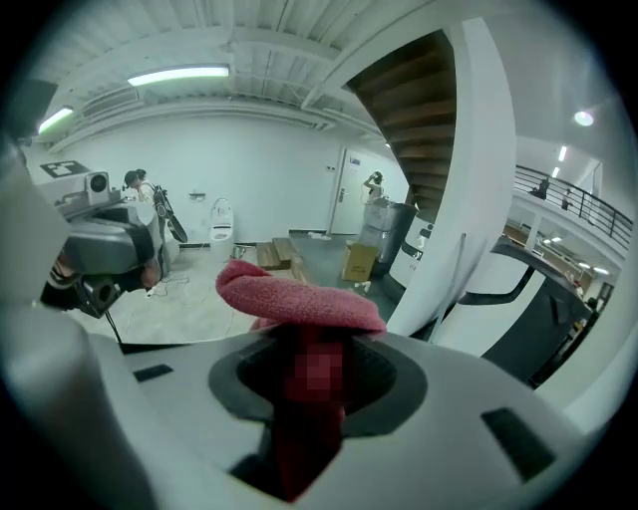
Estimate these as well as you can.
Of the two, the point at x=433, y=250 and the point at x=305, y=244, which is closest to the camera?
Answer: the point at x=433, y=250
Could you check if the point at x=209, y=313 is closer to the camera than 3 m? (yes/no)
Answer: yes
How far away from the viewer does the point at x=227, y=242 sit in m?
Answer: 2.37 m
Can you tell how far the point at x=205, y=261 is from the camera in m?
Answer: 2.27 m
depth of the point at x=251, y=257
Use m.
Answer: 2.68 m
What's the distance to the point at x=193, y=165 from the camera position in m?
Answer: 1.99 m
